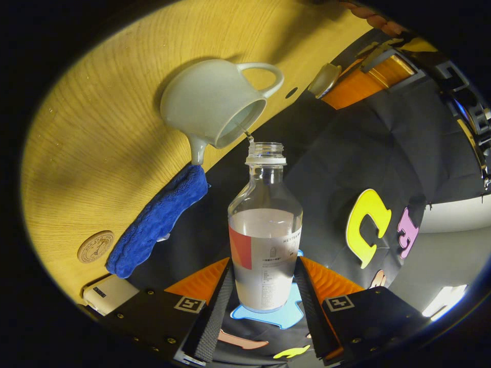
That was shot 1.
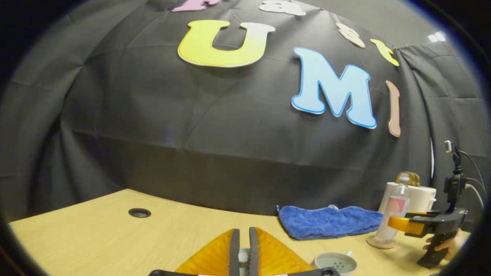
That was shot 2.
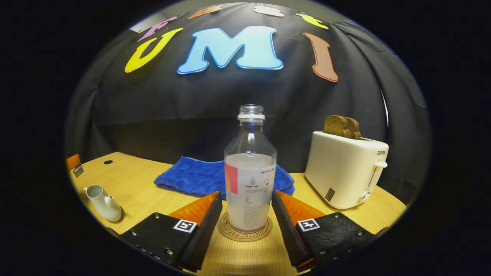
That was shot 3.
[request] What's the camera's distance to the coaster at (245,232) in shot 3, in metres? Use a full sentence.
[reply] By my estimate, the coaster at (245,232) in shot 3 is 0.121 m from the camera.
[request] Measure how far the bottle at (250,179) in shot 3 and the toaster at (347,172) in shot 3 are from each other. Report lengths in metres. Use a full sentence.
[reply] A string stretched from the bottle at (250,179) in shot 3 to the toaster at (347,172) in shot 3 would measure 0.185 m.
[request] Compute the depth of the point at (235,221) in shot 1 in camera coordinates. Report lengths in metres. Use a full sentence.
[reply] From where the picture was taken, the point at (235,221) in shot 1 is about 0.110 m away.
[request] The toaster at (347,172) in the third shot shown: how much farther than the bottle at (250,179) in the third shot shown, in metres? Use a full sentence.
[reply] The distance from the camera to the toaster at (347,172) in the third shot shown exceeds that to the bottle at (250,179) in the third shot shown by 0.050 m.
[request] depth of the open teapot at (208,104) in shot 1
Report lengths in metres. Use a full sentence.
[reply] The open teapot at (208,104) in shot 1 appears at a camera distance of 0.092 m.
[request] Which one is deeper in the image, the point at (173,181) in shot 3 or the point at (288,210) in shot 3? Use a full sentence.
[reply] From the camera's viewpoint, the farther of the point at (288,210) in shot 3 and the point at (173,181) in shot 3 is the point at (173,181) in shot 3.
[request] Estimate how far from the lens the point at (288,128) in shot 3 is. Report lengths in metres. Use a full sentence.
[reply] The point at (288,128) in shot 3 is at a depth of 0.361 m.
